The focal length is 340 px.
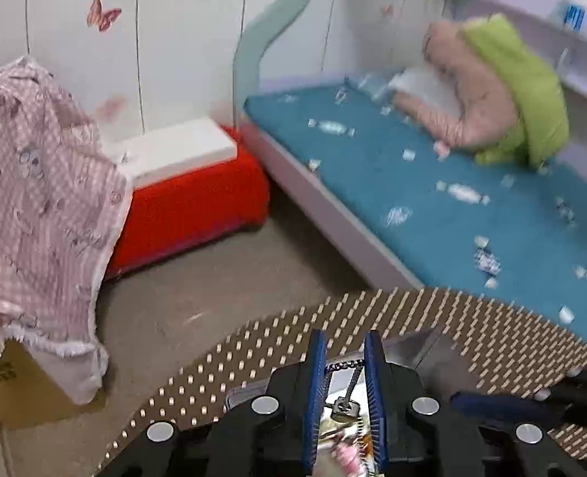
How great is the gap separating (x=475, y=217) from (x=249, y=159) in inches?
29.90

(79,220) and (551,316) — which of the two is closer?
(551,316)

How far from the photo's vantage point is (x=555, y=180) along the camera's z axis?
3.548 ft

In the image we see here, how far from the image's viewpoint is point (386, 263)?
0.790 m

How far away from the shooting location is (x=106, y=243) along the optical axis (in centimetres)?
93.5

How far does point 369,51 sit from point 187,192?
1.088 metres

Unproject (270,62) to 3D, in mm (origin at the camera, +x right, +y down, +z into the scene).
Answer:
(-115, -716, 1261)

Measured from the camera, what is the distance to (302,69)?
53.62 inches

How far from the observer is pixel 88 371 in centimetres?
67.6

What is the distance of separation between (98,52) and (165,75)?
0.287m

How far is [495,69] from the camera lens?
945 mm

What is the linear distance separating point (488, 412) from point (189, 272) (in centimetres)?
117.8

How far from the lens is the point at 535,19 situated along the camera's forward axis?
1.026 metres

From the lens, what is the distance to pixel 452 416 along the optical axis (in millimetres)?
64

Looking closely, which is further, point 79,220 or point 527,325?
point 79,220

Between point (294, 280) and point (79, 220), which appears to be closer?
point (79, 220)

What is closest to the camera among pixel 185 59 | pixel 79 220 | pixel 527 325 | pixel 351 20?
pixel 527 325

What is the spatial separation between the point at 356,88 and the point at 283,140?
608 millimetres

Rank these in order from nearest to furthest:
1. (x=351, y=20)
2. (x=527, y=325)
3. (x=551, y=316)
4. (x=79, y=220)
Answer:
(x=527, y=325) → (x=551, y=316) → (x=79, y=220) → (x=351, y=20)

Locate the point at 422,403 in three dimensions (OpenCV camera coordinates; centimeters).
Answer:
(3.0, 4.0, 7.1)

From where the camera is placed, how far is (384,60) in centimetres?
151.5

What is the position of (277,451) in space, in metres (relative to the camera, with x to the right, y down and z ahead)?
(-0.005, 0.049, 0.068)

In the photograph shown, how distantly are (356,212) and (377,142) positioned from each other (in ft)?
1.253
